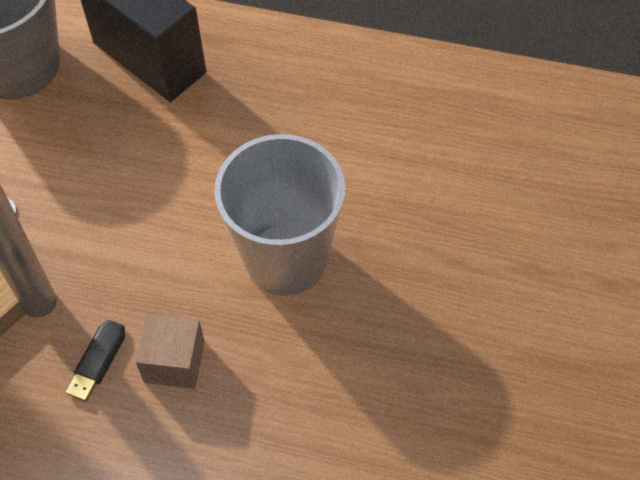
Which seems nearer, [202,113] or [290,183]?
[290,183]

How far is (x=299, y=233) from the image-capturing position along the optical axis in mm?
645

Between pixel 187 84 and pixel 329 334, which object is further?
pixel 187 84

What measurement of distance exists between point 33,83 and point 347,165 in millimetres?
208

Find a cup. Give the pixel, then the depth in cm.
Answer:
(281,207), 63.5 cm

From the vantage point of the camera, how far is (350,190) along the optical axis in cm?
66.4

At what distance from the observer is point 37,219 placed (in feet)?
2.16

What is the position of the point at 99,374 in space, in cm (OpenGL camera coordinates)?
(-12.2, -7.4, -59.9)

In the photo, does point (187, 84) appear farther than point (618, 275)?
Yes

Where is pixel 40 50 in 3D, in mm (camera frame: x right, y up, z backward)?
(-173, 117, -671)

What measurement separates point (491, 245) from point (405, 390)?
0.11 metres

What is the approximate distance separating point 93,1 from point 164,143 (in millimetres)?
98

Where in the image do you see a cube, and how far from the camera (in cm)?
[170, 351], 58.1 cm

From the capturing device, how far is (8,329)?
0.62m

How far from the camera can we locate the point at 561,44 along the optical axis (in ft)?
3.59

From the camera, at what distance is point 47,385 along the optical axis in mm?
604

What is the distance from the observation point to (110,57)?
71.8cm

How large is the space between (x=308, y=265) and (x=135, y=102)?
0.18 meters

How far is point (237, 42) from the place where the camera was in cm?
72.3
